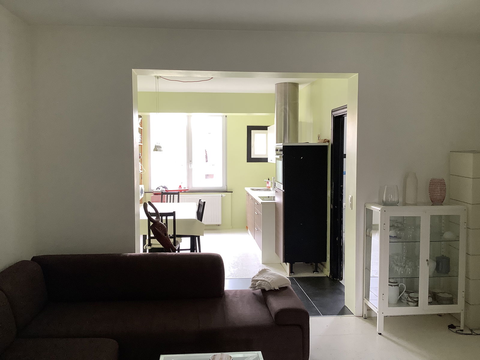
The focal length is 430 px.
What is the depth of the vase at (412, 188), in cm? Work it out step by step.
Opposite edges: (411, 172), (410, 204)
True size ≈ 30.4 cm
Size in the image = sqrt((411 - 410)^2 + (204 - 172)^2) = 32 px
Distance = focal length * true size / size in the image = 430 * 30.4 / 32 = 408.5 cm
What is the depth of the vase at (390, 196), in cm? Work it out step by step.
Opposite edges: (390, 184), (390, 205)
True size ≈ 19.6 cm
Size in the image = 205 - 184 = 21 px
Distance = focal length * true size / size in the image = 430 * 19.6 / 21 = 401.3 cm
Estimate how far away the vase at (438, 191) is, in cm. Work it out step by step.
Opposite edges: (437, 178), (437, 205)
True size ≈ 24.8 cm
Size in the image = 205 - 178 = 27 px
Distance = focal length * true size / size in the image = 430 * 24.8 / 27 = 395.0 cm
